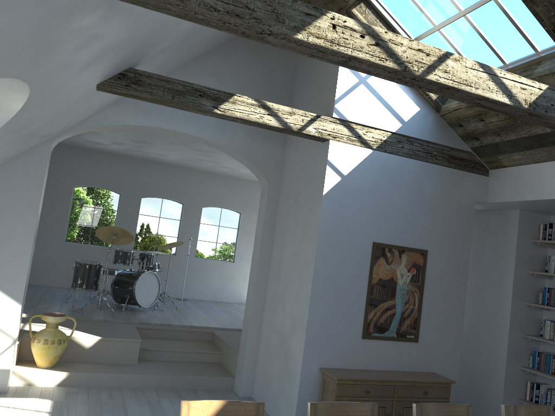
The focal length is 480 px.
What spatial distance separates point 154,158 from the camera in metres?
10.3

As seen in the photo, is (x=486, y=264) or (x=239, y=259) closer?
(x=486, y=264)

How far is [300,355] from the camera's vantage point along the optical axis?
4.95 meters

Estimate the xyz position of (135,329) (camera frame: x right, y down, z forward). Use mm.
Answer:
(-2029, 1734, 6880)

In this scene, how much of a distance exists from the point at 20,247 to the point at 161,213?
5.73 m

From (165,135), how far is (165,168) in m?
3.14

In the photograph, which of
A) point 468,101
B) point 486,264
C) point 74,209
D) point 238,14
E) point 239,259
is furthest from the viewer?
point 239,259

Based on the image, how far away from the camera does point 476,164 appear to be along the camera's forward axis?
584 centimetres

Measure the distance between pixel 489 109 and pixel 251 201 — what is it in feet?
27.1

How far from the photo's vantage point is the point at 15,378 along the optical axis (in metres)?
5.30

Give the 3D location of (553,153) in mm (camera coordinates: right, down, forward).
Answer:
(2874, -567, 5002)

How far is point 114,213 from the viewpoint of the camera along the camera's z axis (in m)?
10.5

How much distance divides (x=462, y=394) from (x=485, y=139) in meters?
3.42

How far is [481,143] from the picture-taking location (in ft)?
18.4

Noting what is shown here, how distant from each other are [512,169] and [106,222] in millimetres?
8091

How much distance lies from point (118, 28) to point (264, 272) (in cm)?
364

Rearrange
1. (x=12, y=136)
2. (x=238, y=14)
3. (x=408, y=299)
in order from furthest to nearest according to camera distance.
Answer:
(x=408, y=299)
(x=12, y=136)
(x=238, y=14)

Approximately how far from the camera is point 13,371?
5.30m

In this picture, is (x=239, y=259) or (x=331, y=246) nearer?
(x=331, y=246)

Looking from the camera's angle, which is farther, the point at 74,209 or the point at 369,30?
the point at 74,209

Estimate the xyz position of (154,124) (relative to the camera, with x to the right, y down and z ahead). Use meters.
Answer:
(-1.45, -0.99, 5.69)

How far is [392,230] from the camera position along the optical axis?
17.5 ft

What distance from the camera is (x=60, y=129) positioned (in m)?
5.11
